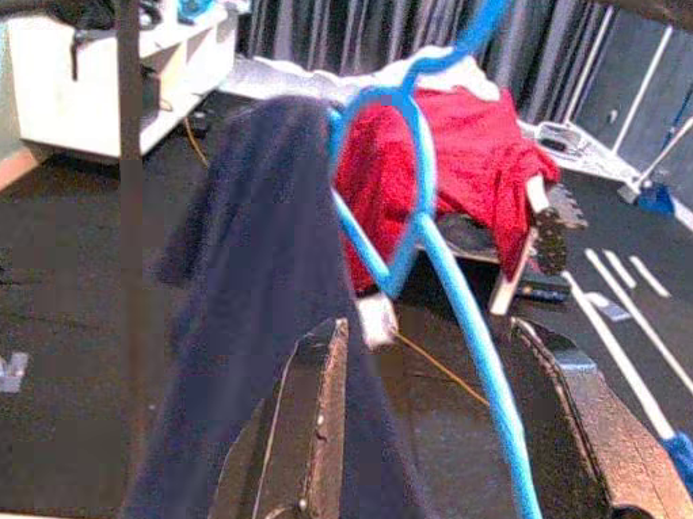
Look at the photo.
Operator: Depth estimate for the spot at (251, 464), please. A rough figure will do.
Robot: 0.07 m
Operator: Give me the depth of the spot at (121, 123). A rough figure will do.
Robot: 0.52 m
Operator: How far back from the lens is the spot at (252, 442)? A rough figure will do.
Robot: 0.08 m
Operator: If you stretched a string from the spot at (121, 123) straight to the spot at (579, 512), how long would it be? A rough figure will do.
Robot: 0.54 m
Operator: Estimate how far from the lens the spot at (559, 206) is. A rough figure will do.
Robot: 1.35 m
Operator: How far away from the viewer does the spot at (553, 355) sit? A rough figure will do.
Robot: 0.09 m
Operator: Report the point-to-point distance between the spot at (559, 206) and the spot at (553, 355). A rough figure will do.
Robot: 1.37 m
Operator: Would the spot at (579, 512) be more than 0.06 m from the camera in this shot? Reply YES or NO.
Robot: YES
